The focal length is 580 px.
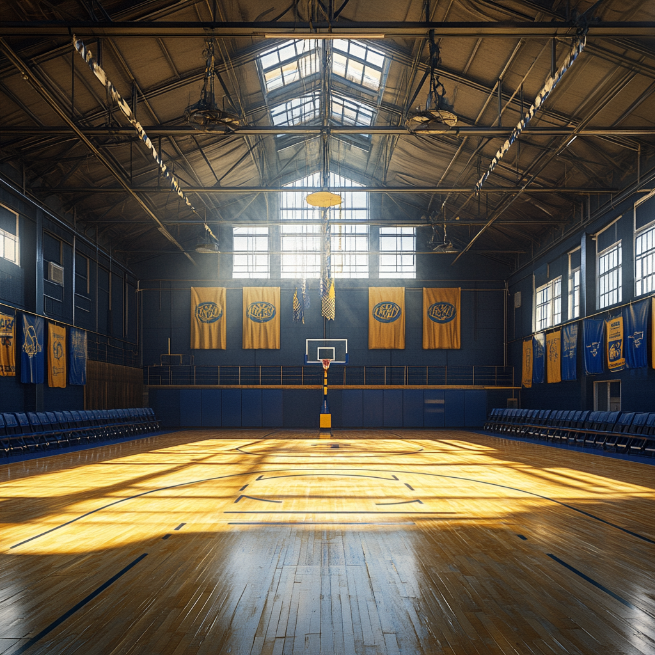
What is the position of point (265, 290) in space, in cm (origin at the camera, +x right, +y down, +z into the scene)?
(-271, -164, 2539)

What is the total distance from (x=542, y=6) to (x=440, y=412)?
55.4 ft

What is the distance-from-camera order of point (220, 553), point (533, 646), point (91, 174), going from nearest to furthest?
point (533, 646) → point (220, 553) → point (91, 174)

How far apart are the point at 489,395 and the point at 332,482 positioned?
17310mm

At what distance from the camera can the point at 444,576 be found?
4242mm

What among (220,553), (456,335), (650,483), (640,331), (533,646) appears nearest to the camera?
(533,646)

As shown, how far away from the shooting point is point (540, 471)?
10.4m

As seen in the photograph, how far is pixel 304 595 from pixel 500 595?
1.30 m

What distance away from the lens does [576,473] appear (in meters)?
9.99

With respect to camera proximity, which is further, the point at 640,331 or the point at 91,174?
the point at 91,174

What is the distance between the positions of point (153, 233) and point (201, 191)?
8.39 m

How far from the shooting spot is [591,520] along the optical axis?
20.3 ft

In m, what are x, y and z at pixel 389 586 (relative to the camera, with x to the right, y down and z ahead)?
(0.43, 1.80, 4.03)

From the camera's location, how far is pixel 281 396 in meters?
24.7

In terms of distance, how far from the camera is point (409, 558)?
4.72 meters

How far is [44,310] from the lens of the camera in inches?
674

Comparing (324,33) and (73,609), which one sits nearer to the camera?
(73,609)

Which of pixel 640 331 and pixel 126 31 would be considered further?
pixel 640 331

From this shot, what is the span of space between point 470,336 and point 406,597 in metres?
22.7

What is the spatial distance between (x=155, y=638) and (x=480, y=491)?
5.94 meters

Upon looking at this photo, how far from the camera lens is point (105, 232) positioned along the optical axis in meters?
22.6

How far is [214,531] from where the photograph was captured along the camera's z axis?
5.66m

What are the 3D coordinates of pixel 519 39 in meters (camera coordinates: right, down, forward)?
(4.05, -6.10, 12.23)
